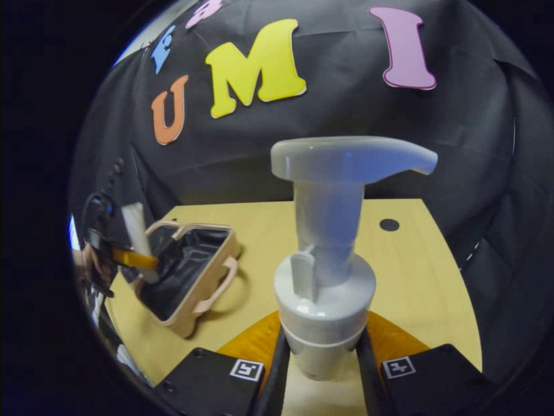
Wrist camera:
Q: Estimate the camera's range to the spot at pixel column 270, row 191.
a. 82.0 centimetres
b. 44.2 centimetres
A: a.
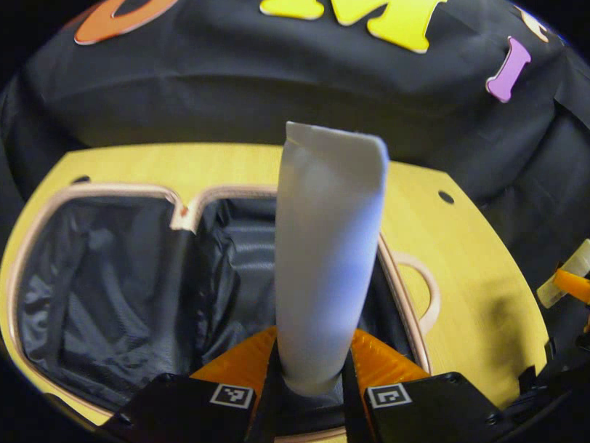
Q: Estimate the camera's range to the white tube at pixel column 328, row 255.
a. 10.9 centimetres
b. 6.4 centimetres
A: b.
